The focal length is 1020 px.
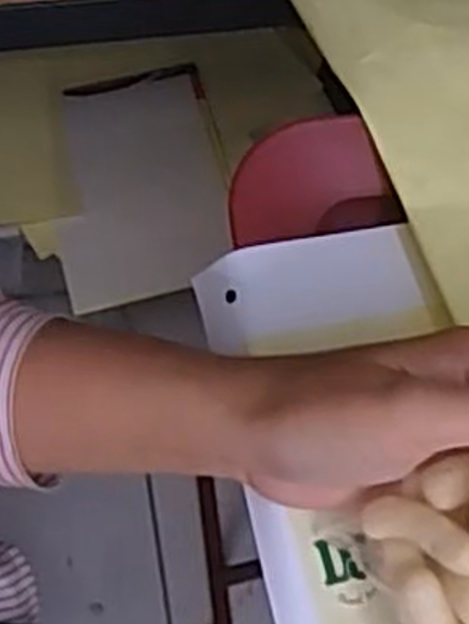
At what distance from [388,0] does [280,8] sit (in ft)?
0.804

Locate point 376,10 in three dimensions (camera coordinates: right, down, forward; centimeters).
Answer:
(6.0, -12.6, 41.9)

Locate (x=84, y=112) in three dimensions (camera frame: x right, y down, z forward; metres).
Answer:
(-0.149, -0.198, 0.987)

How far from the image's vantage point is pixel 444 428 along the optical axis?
28.3 centimetres

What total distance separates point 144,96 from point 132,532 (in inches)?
16.48

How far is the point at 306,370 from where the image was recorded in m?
0.305

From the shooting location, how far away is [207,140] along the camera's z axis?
3.286 feet

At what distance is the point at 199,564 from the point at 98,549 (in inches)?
3.72

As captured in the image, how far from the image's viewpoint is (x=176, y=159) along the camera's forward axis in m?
0.988

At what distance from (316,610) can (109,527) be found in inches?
26.59

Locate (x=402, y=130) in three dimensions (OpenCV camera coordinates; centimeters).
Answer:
(6.4, -7.0, 38.9)

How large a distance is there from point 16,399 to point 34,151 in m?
0.658

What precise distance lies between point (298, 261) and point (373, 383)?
0.306 feet

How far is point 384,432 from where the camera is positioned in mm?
284

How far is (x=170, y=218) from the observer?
0.968 meters

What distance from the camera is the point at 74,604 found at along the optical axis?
3.201 ft

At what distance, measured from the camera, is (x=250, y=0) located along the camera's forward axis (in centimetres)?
64.7

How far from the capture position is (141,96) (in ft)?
3.279
